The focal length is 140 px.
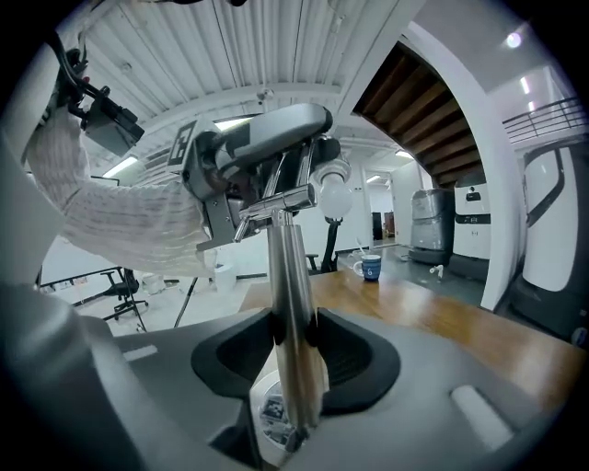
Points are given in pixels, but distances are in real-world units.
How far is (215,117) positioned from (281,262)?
2527 millimetres

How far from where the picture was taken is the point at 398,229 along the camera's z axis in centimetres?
301.7

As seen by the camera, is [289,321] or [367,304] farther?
[367,304]

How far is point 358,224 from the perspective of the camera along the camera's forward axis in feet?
9.520

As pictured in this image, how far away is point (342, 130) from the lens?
198.7cm

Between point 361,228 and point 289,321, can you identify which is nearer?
point 289,321

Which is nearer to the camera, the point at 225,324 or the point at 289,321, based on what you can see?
the point at 225,324

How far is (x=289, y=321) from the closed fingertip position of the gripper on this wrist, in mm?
19

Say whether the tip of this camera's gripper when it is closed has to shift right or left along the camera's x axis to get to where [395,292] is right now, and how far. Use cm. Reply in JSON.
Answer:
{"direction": "right", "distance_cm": 31.9}

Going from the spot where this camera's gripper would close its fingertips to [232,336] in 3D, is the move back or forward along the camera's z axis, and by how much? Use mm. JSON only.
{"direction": "back", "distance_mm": 50}

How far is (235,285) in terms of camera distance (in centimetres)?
245.8

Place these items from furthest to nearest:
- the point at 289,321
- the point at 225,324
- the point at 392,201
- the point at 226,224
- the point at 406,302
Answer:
1. the point at 392,201
2. the point at 406,302
3. the point at 226,224
4. the point at 289,321
5. the point at 225,324

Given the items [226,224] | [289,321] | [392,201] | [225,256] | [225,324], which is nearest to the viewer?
[225,324]

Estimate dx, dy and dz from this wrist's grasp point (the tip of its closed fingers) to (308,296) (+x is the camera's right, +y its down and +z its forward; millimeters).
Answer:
(16, -10, -12)

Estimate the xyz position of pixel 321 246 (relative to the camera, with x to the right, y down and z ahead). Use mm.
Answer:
(532, 220, 2807)

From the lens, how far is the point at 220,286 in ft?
7.354

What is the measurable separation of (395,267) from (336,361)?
2243 millimetres

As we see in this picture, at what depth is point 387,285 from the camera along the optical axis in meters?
0.421

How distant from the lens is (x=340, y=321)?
7.5 cm

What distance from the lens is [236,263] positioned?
8.686 ft

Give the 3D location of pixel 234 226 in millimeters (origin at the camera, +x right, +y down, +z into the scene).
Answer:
(-59, -9, 126)

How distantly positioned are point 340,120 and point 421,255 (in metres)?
2.321

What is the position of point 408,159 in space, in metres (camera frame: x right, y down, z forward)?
(2.792, -1.907, 2.634)

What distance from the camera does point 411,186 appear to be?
2388mm

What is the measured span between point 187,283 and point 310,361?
281.0 cm

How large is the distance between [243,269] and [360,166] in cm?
341.1

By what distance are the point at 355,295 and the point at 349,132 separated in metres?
2.746
